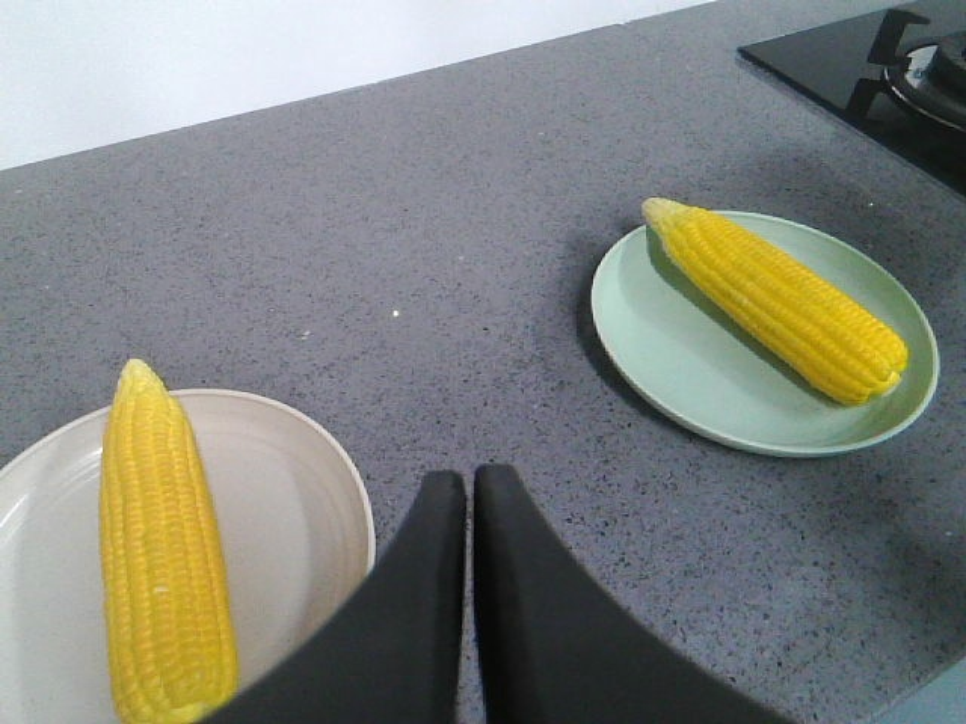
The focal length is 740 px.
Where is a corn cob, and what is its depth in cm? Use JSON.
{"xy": [850, 355], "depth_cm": 40.5}
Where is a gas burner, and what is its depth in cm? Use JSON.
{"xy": [927, 82], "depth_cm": 66.2}
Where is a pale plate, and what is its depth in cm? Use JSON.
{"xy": [287, 489], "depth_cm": 38.2}
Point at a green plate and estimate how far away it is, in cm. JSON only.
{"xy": [679, 350], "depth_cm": 44.1}
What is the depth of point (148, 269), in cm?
50.7
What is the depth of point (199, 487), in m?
0.352
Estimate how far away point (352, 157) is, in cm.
59.6
